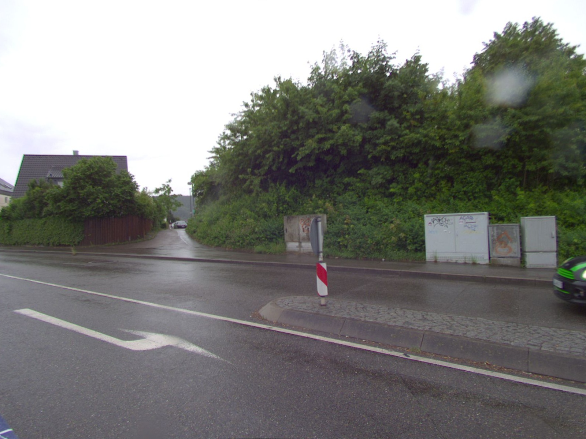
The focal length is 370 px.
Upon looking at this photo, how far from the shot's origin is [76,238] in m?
21.9

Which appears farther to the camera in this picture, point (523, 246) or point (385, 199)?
point (385, 199)

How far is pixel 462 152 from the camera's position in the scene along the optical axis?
14862 millimetres

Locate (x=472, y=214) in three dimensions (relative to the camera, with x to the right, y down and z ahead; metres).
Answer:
(5.52, -0.16, 11.76)

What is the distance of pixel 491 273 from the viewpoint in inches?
381

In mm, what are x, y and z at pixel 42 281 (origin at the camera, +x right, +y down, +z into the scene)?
(-6953, 1685, 9648)

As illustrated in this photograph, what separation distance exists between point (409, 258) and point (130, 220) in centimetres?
1781

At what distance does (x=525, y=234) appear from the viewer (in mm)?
12040

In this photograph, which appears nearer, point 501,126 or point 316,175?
point 501,126

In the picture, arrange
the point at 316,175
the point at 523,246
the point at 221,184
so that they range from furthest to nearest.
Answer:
the point at 221,184, the point at 316,175, the point at 523,246

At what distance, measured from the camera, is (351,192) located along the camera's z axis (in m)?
16.2

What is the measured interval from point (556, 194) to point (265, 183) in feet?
45.5

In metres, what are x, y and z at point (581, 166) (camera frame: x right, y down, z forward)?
(9.78, -1.75, 13.24)

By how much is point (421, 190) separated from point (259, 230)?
708 centimetres

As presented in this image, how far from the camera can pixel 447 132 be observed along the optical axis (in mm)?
14754

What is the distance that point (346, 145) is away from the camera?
52.7 ft

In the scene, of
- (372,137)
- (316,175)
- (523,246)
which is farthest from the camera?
(316,175)

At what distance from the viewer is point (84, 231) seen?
2177cm

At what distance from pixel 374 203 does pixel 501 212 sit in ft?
14.6

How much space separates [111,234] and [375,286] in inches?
661

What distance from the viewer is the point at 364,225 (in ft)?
47.0

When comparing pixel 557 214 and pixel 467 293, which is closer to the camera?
pixel 467 293

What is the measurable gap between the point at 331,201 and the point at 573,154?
345 inches
